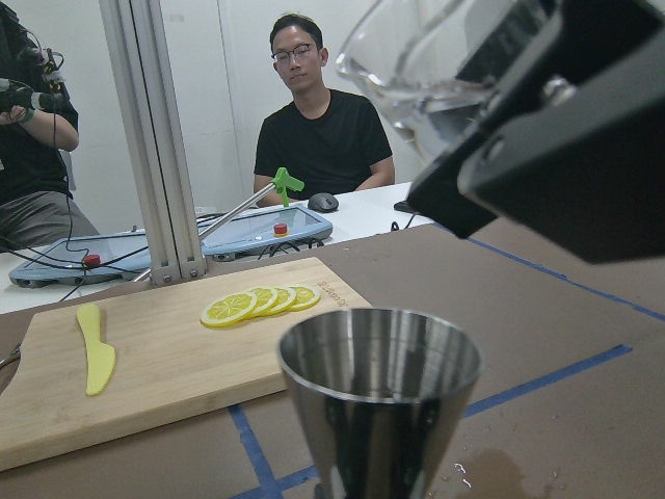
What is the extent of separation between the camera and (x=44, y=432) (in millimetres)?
336

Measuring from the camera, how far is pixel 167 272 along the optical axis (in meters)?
0.605

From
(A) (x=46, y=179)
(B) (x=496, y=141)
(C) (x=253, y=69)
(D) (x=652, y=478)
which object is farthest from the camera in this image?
(C) (x=253, y=69)

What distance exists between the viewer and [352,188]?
1.813m

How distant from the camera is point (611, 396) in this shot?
36.0 cm

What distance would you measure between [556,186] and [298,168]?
1.783 meters

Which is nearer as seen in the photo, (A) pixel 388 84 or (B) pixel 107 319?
(A) pixel 388 84

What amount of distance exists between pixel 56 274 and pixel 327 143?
3.586 ft

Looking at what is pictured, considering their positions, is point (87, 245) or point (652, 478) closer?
point (652, 478)

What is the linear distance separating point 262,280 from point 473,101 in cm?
47.6

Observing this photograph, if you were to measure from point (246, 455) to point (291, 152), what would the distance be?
1.569 metres

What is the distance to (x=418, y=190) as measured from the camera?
12.5 cm

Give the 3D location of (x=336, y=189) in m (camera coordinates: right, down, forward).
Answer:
(0.012, -0.235, 1.819)

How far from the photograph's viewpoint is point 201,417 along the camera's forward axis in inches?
14.51

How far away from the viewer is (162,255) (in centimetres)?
59.9

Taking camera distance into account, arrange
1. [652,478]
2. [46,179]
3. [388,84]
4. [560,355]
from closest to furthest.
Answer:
[388,84] → [652,478] → [560,355] → [46,179]

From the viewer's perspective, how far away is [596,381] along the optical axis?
378mm

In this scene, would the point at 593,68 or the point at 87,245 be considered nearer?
the point at 593,68

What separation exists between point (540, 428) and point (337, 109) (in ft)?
5.155

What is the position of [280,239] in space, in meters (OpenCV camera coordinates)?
(-0.110, -0.026, 1.007)

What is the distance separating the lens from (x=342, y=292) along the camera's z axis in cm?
52.4

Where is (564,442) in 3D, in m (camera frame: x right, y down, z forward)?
(0.154, 0.126, 0.320)

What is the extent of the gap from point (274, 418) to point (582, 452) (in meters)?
0.211
